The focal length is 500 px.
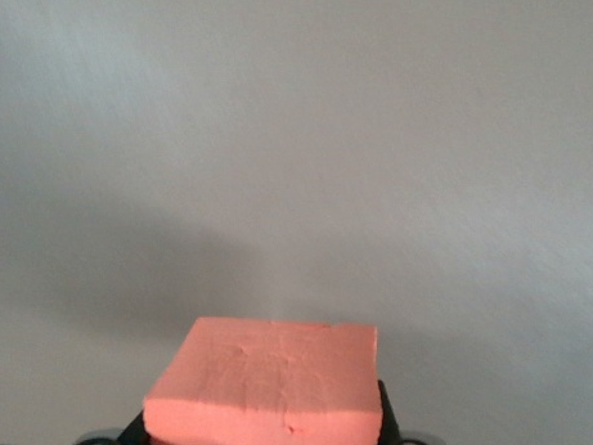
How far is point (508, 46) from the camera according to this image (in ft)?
0.88

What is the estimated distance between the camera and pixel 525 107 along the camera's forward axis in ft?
0.89

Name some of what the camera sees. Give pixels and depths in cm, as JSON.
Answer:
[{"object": "orange block", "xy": [269, 414], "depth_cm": 12.8}]

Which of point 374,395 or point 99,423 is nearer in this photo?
point 374,395

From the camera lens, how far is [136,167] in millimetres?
277

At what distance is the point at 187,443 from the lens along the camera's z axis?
0.426 feet

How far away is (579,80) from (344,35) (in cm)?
13.1

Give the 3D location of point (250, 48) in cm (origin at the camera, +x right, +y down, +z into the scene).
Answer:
(-2.5, -9.4, 27.0)

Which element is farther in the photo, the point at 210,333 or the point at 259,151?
the point at 259,151

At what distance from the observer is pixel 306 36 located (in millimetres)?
269

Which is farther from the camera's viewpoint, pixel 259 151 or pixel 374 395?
pixel 259 151

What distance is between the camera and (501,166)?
273 mm

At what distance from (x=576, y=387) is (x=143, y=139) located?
285 mm

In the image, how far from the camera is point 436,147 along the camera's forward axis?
0.896ft

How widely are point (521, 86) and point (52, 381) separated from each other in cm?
31.3

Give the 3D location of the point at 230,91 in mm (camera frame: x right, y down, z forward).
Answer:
(-35, -71, 272)

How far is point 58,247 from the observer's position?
0.28m

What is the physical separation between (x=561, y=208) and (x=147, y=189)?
0.23m
